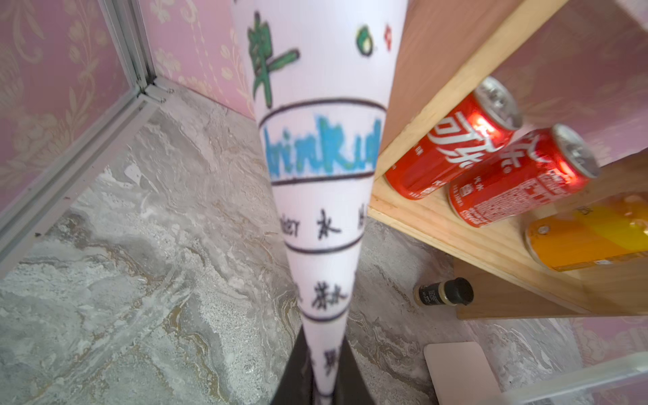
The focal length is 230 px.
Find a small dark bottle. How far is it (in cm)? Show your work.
Location: (453, 291)
Opposite edges: (413, 293), (472, 290)
Size in the image = sqrt((472 - 413)^2 + (293 - 290)^2) = 59 px
Real size: about 10.7 cm
Depth = focal length * real size / size in the image = 230 * 10.7 / 59 = 41.7 cm
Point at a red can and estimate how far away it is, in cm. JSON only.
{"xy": [478, 128], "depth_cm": 17.2}
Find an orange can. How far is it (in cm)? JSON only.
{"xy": [572, 248], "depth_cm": 26.7}
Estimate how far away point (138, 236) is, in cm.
33.1
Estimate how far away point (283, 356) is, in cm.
33.7
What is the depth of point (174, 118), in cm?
43.0
